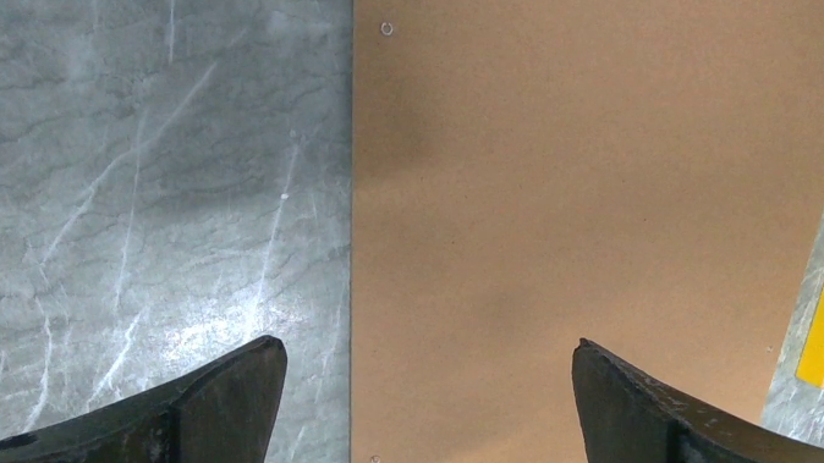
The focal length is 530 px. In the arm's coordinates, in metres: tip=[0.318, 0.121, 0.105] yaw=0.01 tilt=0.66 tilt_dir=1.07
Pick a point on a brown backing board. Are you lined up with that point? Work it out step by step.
Brown backing board: at (602, 128)
Going straight down, the gripper lands at: (356, 260)
Offset right in the picture ≈ 0.123 m
Offset up in the picture ≈ 0.057 m
Picture right, in the arm's axes = (cos(yaw), sin(yaw)) = (cos(0.01), sin(0.01)) = (1.000, 0.010)
Picture up, in the arm's axes = (-sin(yaw), cos(yaw)) = (-0.010, 1.000)
Move = offset right · picture right + offset up · picture up = 0.123 · (1.000, 0.010) + 0.057 · (-0.010, 1.000) = (0.122, 0.058) m
New position = tip + move = (0.318, 0.121) + (0.122, 0.058) = (0.440, 0.179) m
Distance to move = √(0.122² + 0.058²) = 0.135 m
Lined up (within 0.02 m)? 0.135 ≥ 0.02, so no
